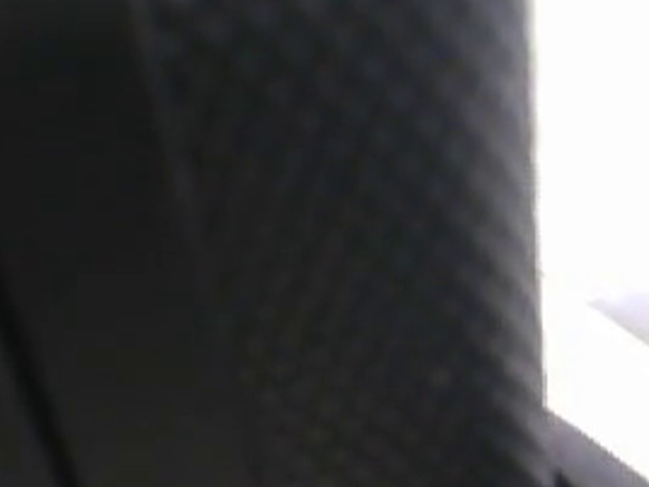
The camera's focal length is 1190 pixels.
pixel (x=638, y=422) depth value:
0.37m.
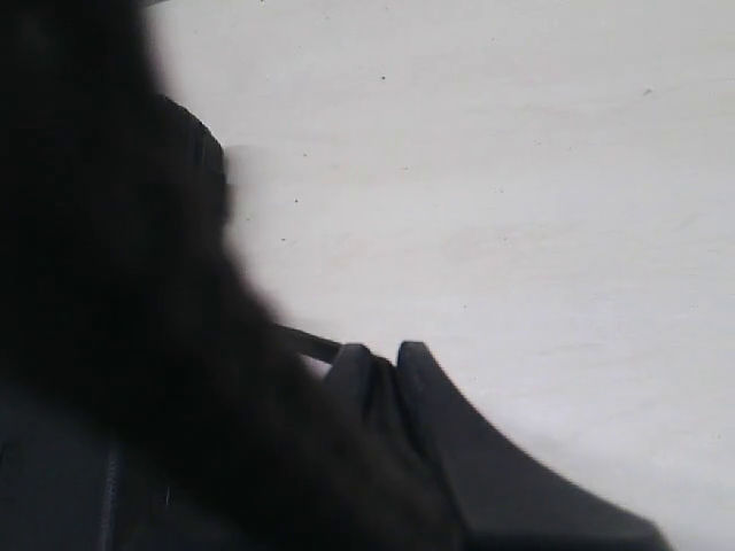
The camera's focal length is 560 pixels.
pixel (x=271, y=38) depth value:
0.42m.
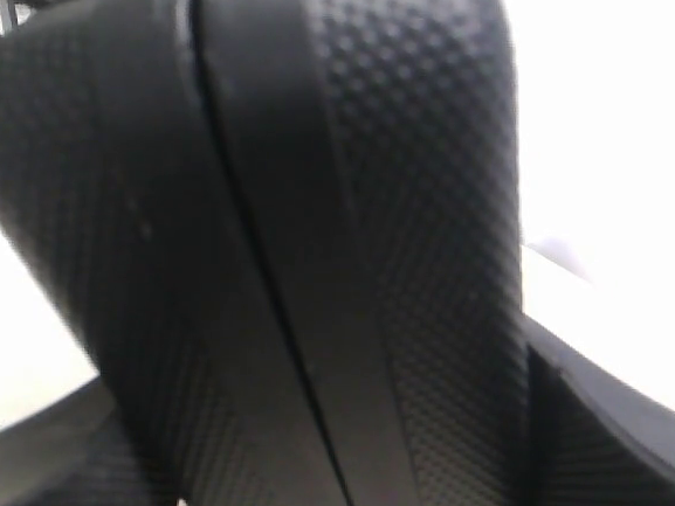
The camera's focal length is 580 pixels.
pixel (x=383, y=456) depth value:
0.08m.
